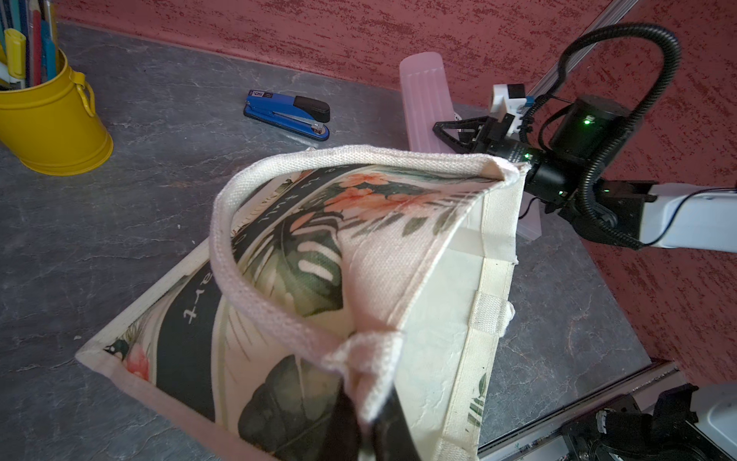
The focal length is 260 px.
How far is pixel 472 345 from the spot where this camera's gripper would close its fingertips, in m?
0.174

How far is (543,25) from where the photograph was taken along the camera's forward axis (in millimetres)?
645

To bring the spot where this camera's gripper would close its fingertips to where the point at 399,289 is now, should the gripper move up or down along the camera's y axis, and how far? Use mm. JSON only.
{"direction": "up", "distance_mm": 31}

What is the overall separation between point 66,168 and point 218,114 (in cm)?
21.2

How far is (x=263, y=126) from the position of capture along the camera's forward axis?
0.478 metres

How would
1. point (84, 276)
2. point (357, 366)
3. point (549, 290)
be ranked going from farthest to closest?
1. point (549, 290)
2. point (84, 276)
3. point (357, 366)

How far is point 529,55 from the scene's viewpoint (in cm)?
70.7

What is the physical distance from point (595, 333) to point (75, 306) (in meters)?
0.840

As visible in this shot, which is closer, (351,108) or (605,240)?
(605,240)

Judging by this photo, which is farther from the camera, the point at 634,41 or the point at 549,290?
the point at 634,41

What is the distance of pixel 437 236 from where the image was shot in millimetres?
100

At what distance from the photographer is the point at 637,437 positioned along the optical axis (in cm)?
36.0

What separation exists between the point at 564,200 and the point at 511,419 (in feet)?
1.024

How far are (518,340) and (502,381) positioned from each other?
0.269 feet

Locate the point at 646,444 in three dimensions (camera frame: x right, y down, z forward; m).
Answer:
(0.380, 0.272, 0.348)

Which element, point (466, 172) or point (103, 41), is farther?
point (103, 41)

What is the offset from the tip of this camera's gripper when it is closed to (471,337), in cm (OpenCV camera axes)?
(9.5, 4.1, 13.8)

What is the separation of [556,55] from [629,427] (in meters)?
0.824

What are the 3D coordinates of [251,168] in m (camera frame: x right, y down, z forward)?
(-0.070, -0.034, 0.158)

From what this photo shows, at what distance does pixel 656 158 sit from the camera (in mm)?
596

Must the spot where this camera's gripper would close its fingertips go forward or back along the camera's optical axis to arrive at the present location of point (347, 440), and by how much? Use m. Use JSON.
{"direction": "back", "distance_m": 0.034}

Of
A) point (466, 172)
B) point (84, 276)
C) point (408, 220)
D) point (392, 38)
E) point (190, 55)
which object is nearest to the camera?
point (408, 220)

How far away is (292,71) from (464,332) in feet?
1.950

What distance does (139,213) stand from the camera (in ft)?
1.117

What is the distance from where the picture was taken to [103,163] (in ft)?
1.156

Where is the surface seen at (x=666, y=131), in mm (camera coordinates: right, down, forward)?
(679, -205, 581)

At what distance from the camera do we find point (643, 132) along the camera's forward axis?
0.615m
